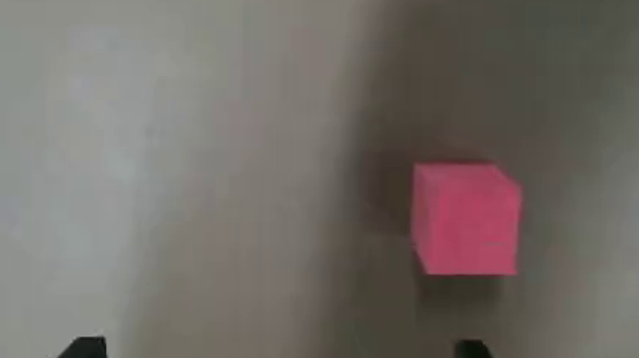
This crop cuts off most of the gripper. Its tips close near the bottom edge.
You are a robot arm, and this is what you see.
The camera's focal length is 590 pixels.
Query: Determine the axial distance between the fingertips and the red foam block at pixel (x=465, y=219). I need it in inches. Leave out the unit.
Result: 8.8
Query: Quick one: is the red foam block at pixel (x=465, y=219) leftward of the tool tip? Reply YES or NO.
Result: NO
